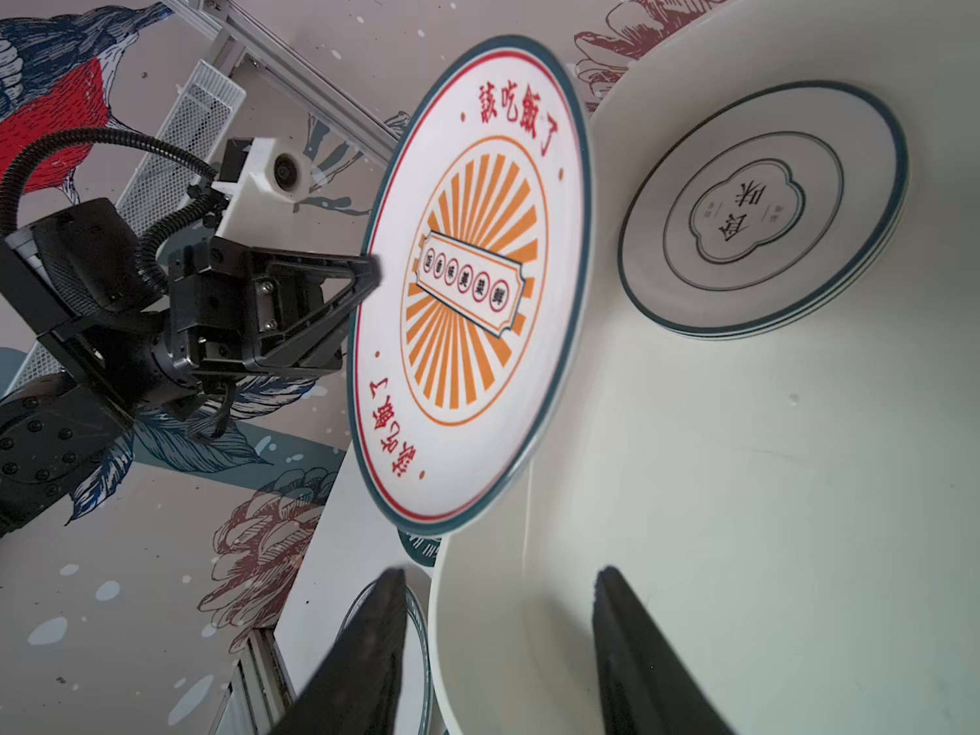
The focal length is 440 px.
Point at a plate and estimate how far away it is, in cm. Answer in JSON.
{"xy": [481, 234], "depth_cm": 17.4}
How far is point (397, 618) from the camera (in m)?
0.09
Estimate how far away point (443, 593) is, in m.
0.29
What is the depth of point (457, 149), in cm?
19.6
